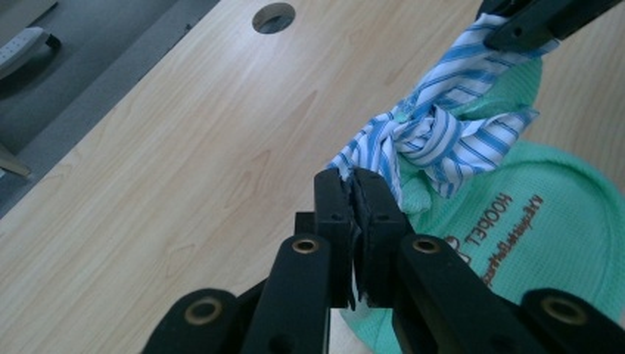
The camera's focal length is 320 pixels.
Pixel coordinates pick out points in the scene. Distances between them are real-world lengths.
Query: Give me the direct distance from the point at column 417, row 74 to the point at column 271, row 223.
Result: It comes to 0.180 meters.
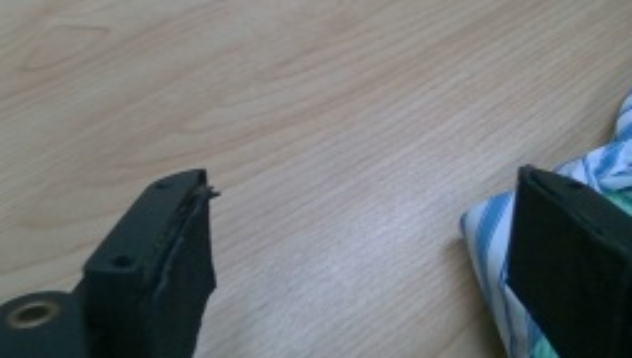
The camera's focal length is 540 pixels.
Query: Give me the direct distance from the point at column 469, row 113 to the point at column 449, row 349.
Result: It comes to 0.080 meters.
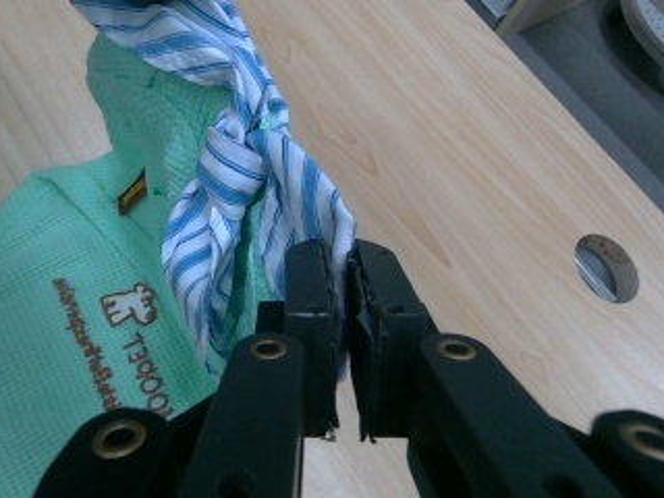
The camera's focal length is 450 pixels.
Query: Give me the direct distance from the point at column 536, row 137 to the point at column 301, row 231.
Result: It comes to 0.304 meters.
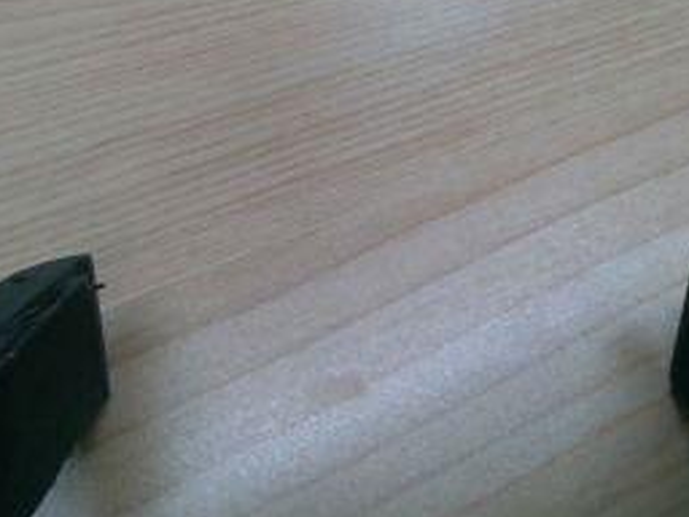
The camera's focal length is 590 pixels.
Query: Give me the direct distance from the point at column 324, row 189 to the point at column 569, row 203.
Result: It comes to 0.046 meters.
